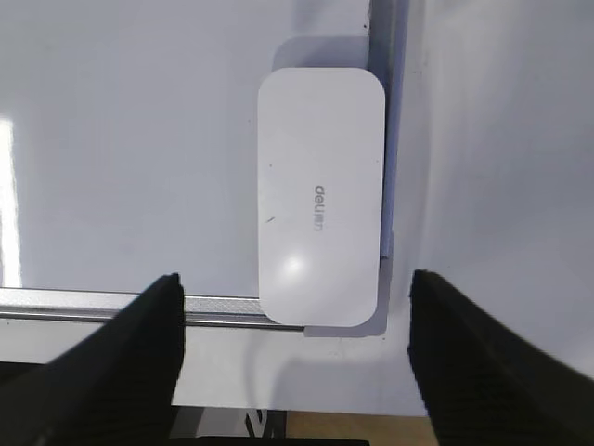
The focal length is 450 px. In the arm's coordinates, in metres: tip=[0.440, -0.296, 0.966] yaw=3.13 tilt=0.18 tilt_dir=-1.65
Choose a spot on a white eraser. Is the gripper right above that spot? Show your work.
White eraser: pixel (320, 195)
Going straight down, the gripper lands at: (288, 206)
Gap right in the picture ≈ 0.016 m
Gap up in the picture ≈ 0.005 m
Picture right, in the arm's axes = (cos(yaw), sin(yaw)) = (cos(3.13), sin(3.13)) = (-1.000, 0.012)
Picture up, in the arm's axes = (-sin(yaw), cos(yaw)) = (-0.012, -1.000)
Move = gap right × picture right + gap up × picture up = 0.016 × (-1.000, 0.012) + 0.005 × (-0.012, -1.000) = (-0.016, -0.005) m
New position = tip + move = (0.440, -0.296) + (-0.016, -0.005) = (0.424, -0.301) m
Distance to move = √((-0.016)² + (-0.005)²) = 0.017 m
Lined up (within 0.02 m)? 0.017 < 0.02, so yes
